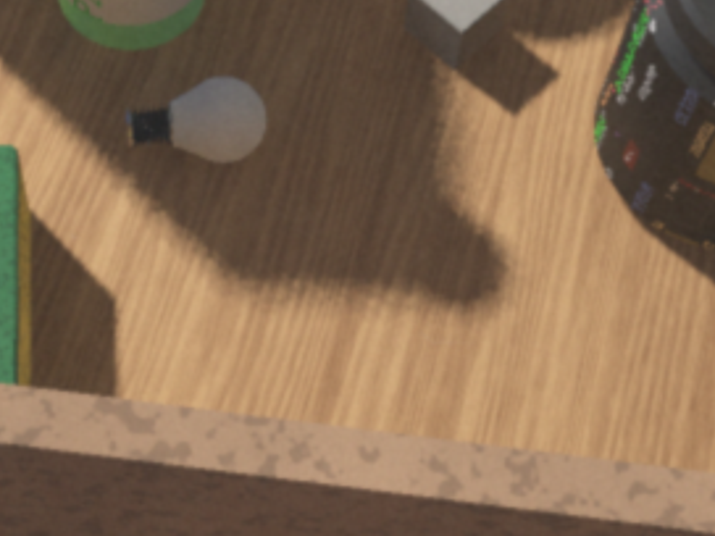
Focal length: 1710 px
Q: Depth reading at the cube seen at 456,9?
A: 56.1 centimeters
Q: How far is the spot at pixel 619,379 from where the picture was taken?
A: 53.5 centimeters
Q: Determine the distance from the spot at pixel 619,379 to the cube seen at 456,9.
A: 13.1 centimeters
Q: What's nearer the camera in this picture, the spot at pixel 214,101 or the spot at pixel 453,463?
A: The spot at pixel 453,463
